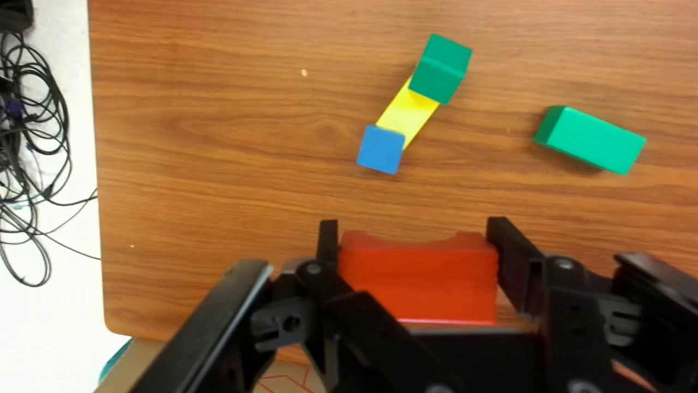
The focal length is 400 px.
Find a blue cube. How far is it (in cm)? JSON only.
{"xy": [381, 148], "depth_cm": 28.4}
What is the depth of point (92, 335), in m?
1.36
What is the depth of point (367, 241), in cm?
16.4
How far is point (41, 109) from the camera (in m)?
1.14
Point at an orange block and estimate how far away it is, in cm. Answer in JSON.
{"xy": [419, 284], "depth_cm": 15.3}
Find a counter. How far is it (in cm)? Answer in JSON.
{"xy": [218, 164], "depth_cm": 34.8}
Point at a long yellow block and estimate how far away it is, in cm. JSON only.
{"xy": [406, 115], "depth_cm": 30.8}
